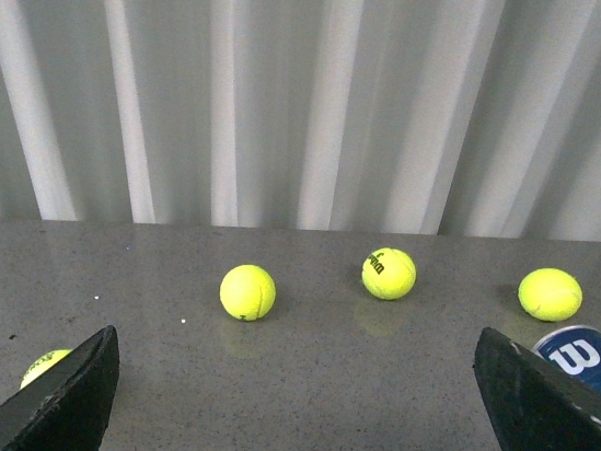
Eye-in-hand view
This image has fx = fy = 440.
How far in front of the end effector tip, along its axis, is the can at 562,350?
It's 16 cm.
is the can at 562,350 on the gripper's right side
Yep.
